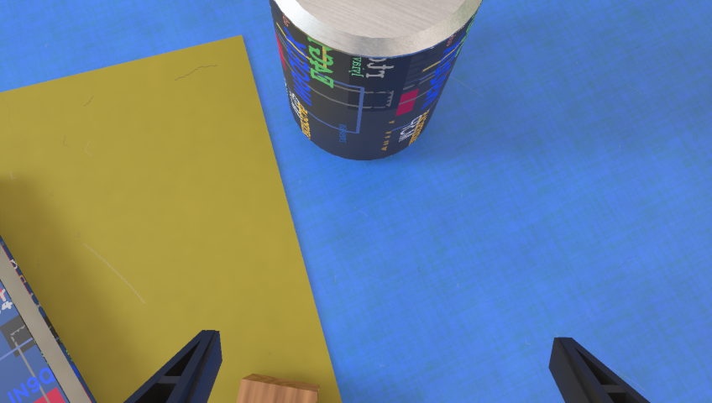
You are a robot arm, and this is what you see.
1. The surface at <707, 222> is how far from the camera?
0.267 m
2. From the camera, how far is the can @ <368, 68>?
0.171 m
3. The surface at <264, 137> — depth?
0.267 m
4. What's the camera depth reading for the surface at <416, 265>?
0.256 m
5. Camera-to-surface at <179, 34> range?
0.280 m
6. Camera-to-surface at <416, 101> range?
0.206 m
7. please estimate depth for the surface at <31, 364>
0.217 m
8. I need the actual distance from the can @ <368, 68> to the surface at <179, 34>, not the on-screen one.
0.151 m
